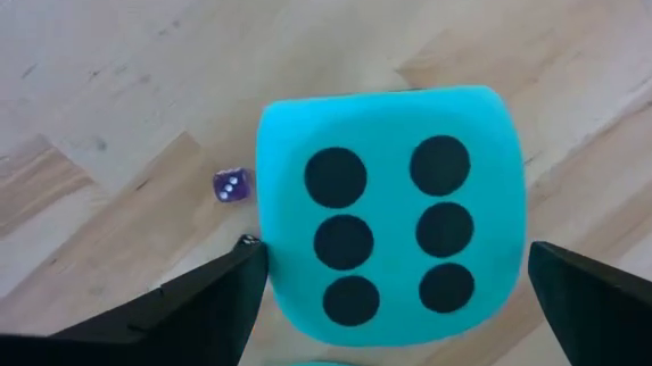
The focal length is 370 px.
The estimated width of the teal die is 7.9 cm.
